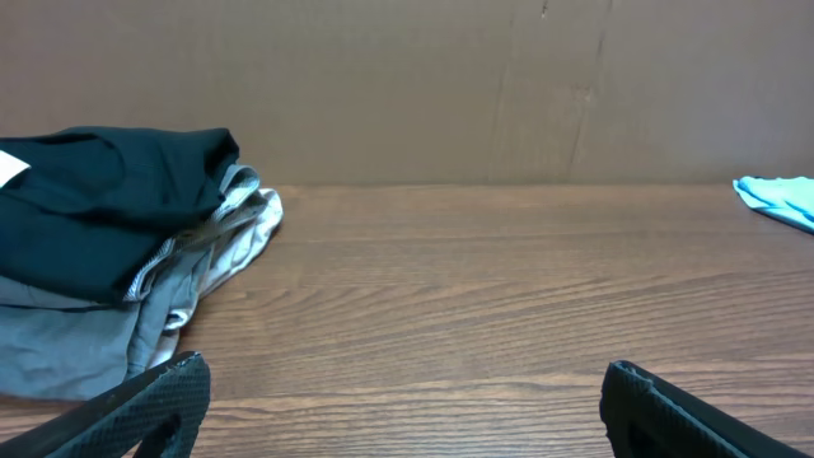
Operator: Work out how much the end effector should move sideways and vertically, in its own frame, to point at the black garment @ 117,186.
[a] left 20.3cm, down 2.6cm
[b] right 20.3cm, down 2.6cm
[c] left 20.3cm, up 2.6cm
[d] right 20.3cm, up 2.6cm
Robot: a
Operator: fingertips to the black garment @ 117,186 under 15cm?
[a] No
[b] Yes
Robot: a
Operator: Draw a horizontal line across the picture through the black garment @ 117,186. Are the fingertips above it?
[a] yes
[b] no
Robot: b
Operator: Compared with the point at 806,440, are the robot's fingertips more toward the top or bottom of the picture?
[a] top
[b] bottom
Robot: a
